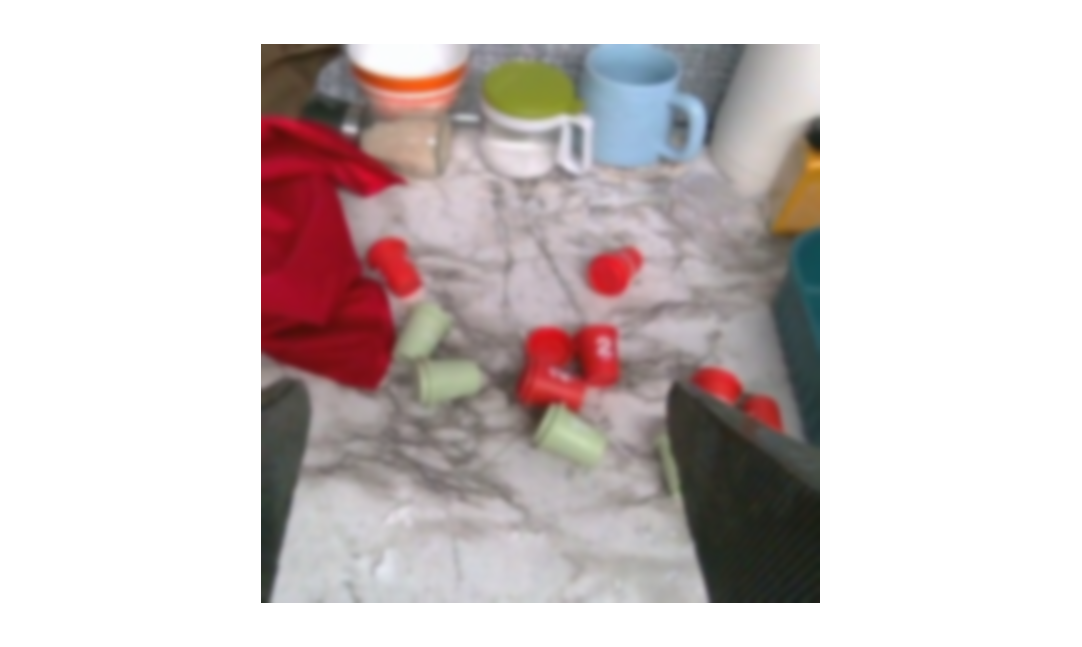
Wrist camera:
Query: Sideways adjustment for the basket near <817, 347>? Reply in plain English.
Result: It's 8.9 inches right.
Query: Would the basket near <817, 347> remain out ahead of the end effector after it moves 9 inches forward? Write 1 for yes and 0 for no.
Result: 0
